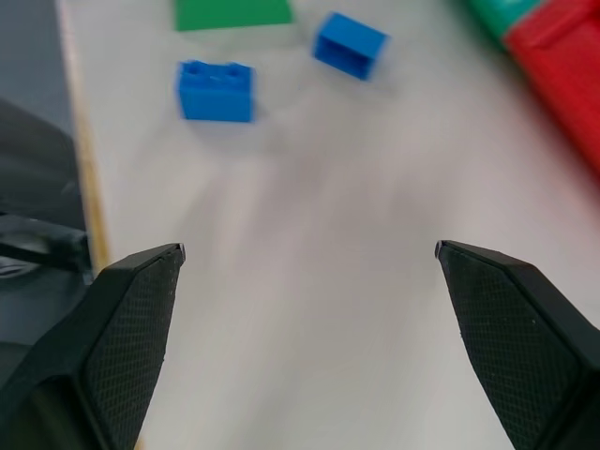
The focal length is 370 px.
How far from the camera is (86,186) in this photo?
16.0 centimetres

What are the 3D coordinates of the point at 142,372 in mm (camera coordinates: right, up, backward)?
(-30, -30, -73)

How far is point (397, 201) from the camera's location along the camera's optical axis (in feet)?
0.561

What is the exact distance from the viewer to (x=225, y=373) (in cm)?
13.3

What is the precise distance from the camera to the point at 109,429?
2.39 inches

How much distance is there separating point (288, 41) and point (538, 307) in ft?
0.620

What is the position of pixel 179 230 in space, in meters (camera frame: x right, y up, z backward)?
(-0.050, -0.002, -0.160)

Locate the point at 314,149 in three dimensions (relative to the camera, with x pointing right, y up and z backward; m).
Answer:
(0.010, 0.037, -0.182)

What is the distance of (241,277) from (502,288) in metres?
0.101

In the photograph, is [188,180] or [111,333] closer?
[111,333]

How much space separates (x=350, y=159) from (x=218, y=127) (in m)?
0.067

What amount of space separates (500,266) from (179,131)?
0.153 meters

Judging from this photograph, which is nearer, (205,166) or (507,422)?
(507,422)

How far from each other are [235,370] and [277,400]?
0.018 metres

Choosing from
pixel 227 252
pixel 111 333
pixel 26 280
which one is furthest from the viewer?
pixel 26 280

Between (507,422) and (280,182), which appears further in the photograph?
(280,182)

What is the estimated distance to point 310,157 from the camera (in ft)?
0.591

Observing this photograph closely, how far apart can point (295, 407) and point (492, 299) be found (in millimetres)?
83

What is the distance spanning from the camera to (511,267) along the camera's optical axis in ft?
0.248

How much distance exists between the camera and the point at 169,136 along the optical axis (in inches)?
7.01

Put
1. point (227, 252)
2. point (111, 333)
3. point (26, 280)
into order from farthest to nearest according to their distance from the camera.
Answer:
point (26, 280) > point (227, 252) > point (111, 333)

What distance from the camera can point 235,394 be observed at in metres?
0.130

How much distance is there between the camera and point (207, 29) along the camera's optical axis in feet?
0.644
